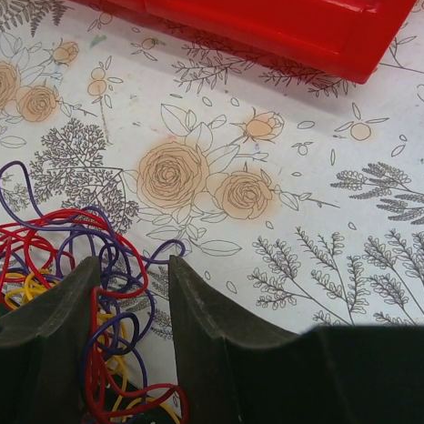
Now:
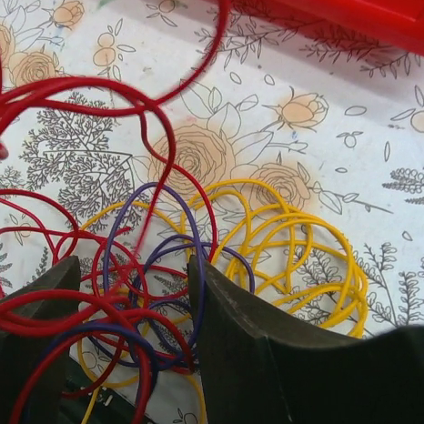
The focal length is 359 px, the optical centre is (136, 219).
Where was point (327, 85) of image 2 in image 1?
[282, 104]
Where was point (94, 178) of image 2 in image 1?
[91, 190]
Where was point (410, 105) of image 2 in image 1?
[349, 118]
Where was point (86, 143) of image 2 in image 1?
[84, 161]
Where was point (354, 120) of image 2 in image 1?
[305, 132]
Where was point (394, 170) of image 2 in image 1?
[339, 172]
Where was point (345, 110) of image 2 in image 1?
[297, 124]
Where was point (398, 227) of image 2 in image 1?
[344, 219]
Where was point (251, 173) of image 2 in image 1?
[223, 180]
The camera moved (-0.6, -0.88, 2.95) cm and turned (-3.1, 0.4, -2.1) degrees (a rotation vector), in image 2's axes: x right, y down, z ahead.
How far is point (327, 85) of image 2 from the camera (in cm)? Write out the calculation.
Same point in image 1: (282, 104)
Lens distortion: small
With the camera's turn undone = (282, 104) rotated by (3.1, -0.4, 2.1) degrees = (286, 88)
Shift in x = 286 − 327 = -41 px
Pixels from centre = 286 − 136 = 150 px
Depth = (focal length × move right − pixels from centre × move ahead) / shift = (359 × (-0.6) − 150 × 2.95) / (-41) = (-215.4 − 442.5) / (-41) = -657.9 / (-41) = 16.0 cm
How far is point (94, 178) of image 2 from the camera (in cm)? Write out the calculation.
Same point in image 1: (91, 190)
Lens distortion: small
With the camera's turn undone = (91, 190) rotated by (3.1, -0.4, 2.1) degrees = (90, 169)
Shift in y = 169 − 178 = -9 px, too small to triangulate
Depth by eye ≈ 18.1 cm
